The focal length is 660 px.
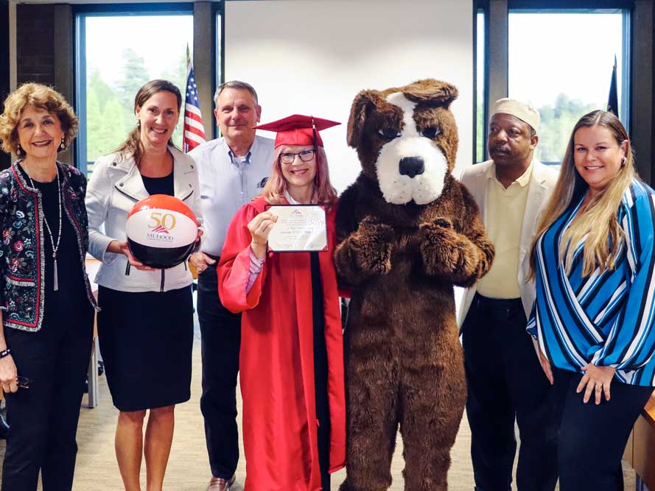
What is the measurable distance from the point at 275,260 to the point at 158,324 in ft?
1.70

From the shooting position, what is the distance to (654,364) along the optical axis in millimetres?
1707

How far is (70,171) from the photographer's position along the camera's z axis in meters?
2.08

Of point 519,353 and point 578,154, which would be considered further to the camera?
point 519,353

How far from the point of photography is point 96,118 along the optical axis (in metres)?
6.89

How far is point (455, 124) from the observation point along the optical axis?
204 centimetres

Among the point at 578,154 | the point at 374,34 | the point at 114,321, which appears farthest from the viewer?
the point at 374,34

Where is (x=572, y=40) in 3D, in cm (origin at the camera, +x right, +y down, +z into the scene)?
(245, -206, 659)

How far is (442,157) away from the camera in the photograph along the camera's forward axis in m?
1.95

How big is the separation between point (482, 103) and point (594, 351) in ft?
16.5

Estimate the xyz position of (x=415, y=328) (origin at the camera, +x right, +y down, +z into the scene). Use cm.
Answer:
(26, 24, 192)

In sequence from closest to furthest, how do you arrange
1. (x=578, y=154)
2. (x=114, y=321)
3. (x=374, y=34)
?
(x=578, y=154) < (x=114, y=321) < (x=374, y=34)

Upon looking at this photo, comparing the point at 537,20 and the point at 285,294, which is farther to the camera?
the point at 537,20

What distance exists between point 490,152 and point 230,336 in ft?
4.00

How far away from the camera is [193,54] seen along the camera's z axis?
21.5 ft

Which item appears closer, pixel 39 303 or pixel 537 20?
pixel 39 303

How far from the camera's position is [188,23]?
6.71 meters

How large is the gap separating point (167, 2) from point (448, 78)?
2937 millimetres

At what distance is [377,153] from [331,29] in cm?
433

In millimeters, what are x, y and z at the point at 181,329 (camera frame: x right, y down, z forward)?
(-505, 291, 2269)

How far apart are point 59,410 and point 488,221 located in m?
1.56

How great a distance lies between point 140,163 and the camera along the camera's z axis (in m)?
2.26

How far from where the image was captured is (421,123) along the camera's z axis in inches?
76.2
